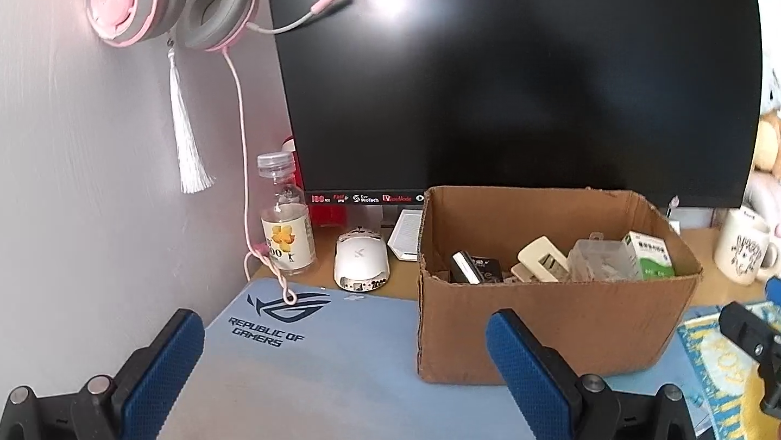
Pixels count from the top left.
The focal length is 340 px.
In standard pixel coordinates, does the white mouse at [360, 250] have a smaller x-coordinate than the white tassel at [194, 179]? No.
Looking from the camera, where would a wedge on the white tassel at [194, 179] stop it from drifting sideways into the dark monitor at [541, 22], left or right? Right.
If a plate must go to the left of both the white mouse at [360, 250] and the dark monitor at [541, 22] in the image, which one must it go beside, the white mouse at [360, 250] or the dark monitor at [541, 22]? The white mouse.
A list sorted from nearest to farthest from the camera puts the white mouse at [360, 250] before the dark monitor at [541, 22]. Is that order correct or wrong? Wrong.
